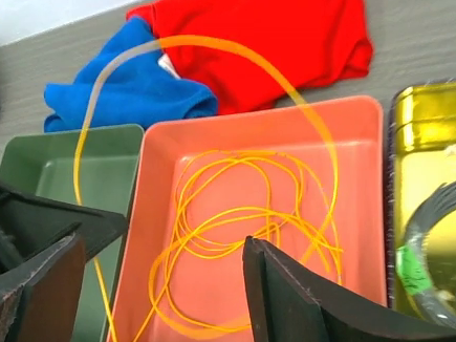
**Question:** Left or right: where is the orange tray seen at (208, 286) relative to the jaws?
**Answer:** right

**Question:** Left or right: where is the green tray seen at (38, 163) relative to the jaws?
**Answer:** left

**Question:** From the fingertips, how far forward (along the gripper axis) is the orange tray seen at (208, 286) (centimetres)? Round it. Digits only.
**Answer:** 8

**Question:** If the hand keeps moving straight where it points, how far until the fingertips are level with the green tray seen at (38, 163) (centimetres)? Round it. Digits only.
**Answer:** 26

